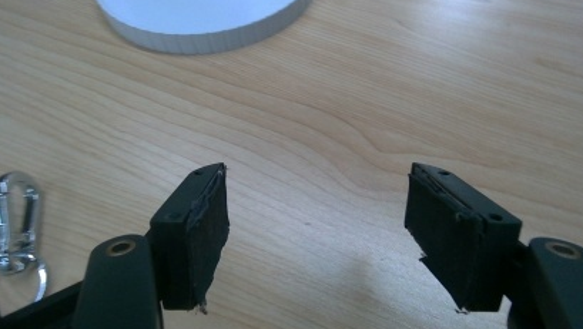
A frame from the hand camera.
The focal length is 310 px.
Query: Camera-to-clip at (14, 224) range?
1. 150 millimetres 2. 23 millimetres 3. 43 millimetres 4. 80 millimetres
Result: 1.
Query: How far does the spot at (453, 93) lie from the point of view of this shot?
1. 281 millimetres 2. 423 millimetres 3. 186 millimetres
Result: 3.
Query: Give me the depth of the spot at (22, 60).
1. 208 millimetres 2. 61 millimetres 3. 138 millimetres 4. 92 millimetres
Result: 1.
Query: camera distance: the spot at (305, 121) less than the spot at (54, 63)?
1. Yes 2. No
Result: 1.
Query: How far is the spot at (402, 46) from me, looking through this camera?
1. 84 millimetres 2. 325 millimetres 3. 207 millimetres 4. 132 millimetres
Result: 3.
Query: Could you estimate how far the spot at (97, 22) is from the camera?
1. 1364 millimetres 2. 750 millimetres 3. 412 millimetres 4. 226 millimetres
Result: 4.
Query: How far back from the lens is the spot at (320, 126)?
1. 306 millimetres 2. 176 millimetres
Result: 2.
